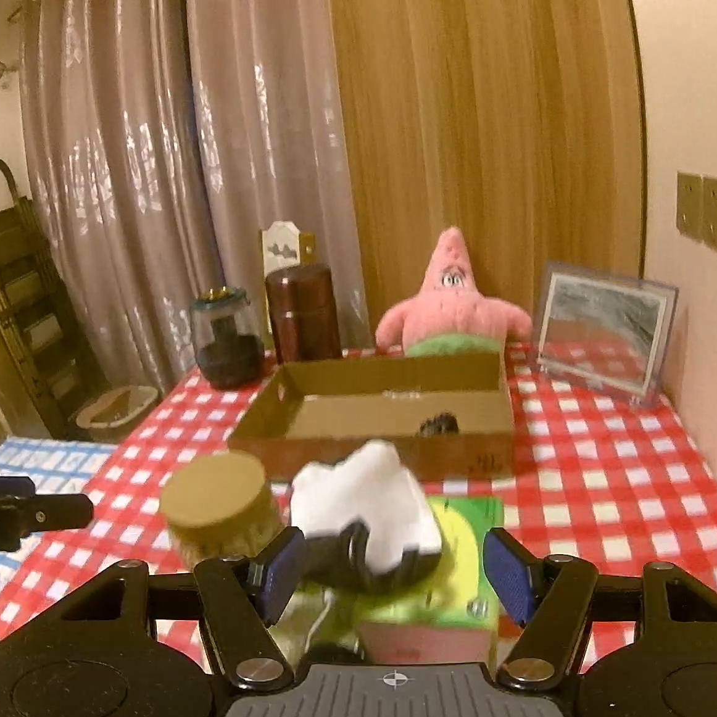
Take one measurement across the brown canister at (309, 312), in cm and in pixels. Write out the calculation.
Actual span ~ 10.7 cm
Edges: (269, 317), (336, 309)
Apparent span = sqrt((336 - 269)**2 + (317 - 309)**2) = 67 px
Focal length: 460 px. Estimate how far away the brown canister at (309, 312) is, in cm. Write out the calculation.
Distance from the camera = focal length * actual span / apparent span = 460 * 10.7 / 67 = 73.5 cm
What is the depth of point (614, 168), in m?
0.608
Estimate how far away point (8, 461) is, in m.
1.165
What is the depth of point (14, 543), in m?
0.149
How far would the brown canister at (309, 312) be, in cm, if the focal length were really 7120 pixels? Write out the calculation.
Distance from the camera = focal length * actual span / apparent span = 7120 * 10.7 / 67 = 1137.1 cm
